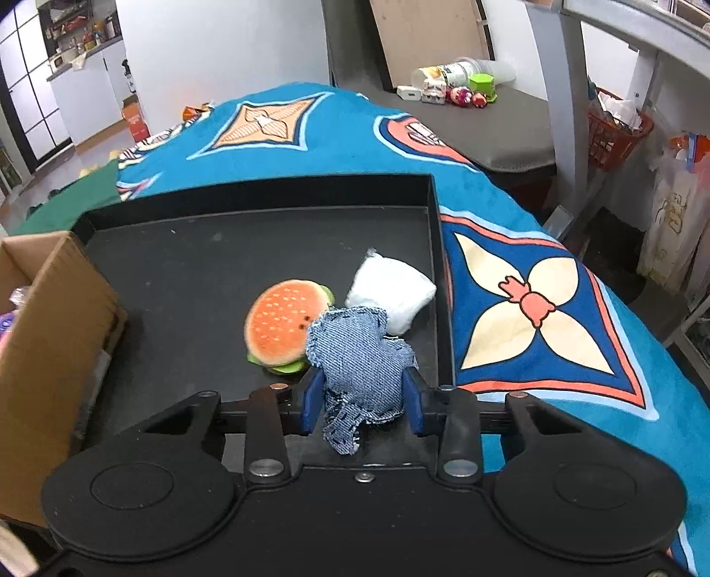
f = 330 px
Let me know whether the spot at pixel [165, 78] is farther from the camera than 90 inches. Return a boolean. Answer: false
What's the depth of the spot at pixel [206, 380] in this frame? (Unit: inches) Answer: roughly 7.0 inches
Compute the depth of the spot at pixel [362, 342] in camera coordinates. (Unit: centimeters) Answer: roughly 12.7 centimeters
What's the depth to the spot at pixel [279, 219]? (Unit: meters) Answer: roughly 0.253 meters
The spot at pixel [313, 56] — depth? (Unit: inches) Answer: roughly 46.6 inches
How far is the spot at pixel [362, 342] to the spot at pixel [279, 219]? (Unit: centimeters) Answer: roughly 16.2 centimeters
